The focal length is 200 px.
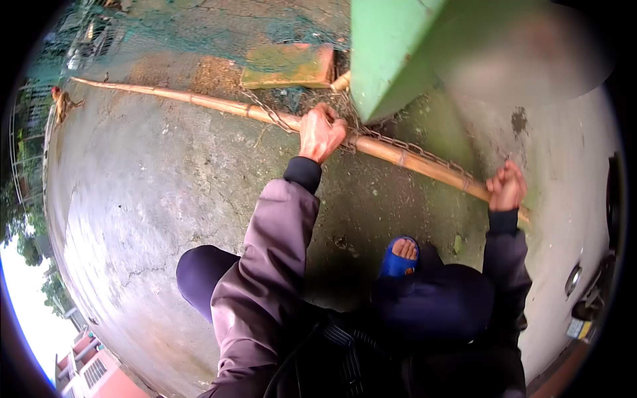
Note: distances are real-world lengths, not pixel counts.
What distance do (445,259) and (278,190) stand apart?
52.2cm

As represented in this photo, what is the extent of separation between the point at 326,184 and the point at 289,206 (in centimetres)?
24.6

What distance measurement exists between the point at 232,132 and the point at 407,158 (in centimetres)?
45.8

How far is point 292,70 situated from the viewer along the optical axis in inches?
15.90

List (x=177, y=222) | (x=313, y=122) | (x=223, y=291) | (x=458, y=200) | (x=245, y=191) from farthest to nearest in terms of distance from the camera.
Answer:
1. (x=177, y=222)
2. (x=245, y=191)
3. (x=458, y=200)
4. (x=313, y=122)
5. (x=223, y=291)

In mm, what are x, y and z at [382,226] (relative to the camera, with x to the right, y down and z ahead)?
(189, 58, 522)

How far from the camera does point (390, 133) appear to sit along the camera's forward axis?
1.504 feet

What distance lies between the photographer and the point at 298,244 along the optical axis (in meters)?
0.29

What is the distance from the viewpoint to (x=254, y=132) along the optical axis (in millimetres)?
514

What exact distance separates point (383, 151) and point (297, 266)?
0.27 meters

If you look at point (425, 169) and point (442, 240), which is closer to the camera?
point (425, 169)

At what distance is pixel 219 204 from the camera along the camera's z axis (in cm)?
58.9

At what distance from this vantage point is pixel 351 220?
53.0 centimetres

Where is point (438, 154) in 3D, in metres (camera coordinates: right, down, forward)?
(0.313, -0.124, 0.424)

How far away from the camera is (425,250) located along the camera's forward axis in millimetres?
494

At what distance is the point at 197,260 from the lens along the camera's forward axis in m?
0.27

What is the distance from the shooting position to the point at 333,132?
325 mm

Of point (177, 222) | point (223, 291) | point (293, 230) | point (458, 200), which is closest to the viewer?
point (223, 291)

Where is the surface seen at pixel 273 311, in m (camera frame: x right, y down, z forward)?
(-0.047, 0.132, 0.225)

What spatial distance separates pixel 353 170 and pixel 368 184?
0.167 feet

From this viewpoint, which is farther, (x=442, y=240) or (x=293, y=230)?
(x=442, y=240)

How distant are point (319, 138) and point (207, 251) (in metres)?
0.26

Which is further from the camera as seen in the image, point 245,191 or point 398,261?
point 245,191
